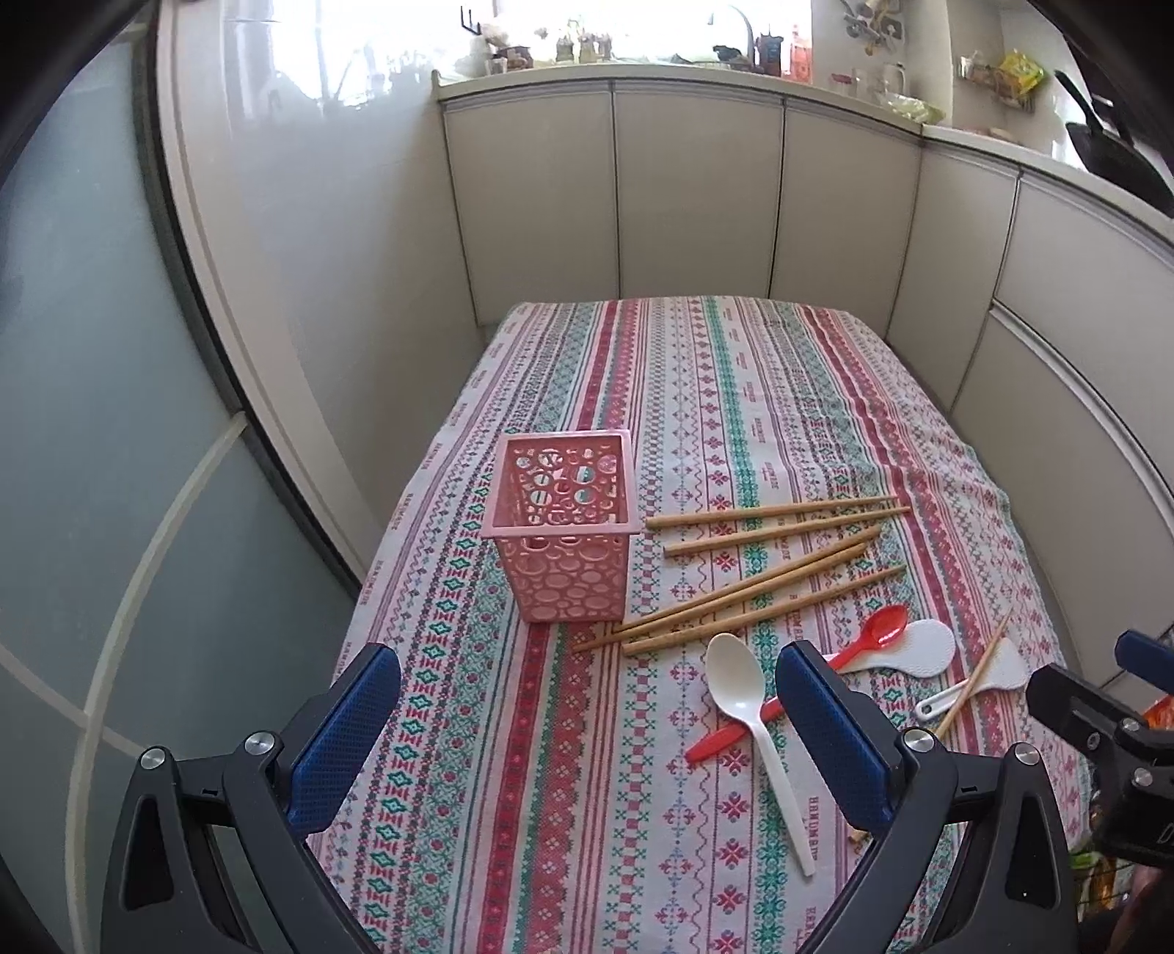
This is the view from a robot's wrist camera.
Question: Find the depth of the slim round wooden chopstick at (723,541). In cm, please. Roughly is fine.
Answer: The slim round wooden chopstick at (723,541) sits about 33 centimeters away.

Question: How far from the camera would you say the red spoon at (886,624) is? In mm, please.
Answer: About 269 millimeters.

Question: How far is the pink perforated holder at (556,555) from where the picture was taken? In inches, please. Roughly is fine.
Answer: The camera is 9 inches from the pink perforated holder at (556,555).

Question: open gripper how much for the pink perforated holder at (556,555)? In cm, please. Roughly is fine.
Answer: I'd put it at 8 centimeters.

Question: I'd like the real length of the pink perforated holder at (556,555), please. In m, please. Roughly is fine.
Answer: Around 0.12 meters long.

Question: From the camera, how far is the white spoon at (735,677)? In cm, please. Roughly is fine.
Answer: 25 centimeters, roughly.

